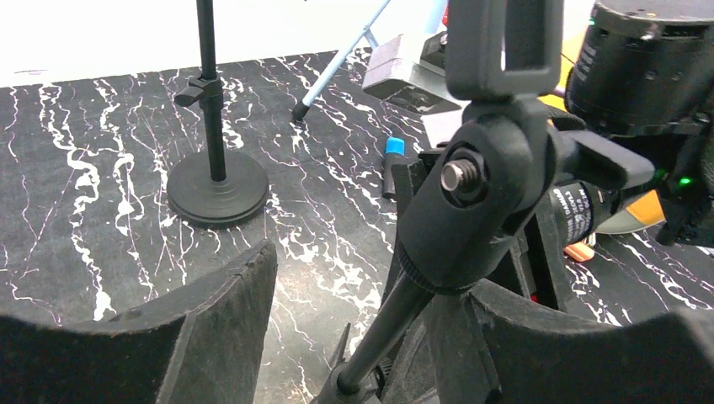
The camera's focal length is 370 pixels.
If the gripper stays put, must the tall black stand at (216, 187) move to the right to align with it? True or false?
=> true
So in this frame, is the gripper off to the left or the right of the blue cap at (395, 147)?
=> left
Does a forward move of 100 millimeters leave the gripper's fingertips short of the tall black stand at (216, 187)? True or false?
=> true
